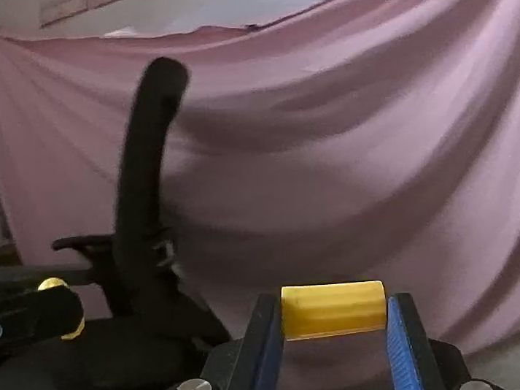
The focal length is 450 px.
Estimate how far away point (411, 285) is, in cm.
105.8
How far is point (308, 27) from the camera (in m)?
1.06
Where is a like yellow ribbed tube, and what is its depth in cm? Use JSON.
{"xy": [332, 311], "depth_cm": 12.1}
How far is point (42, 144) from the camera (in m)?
1.04
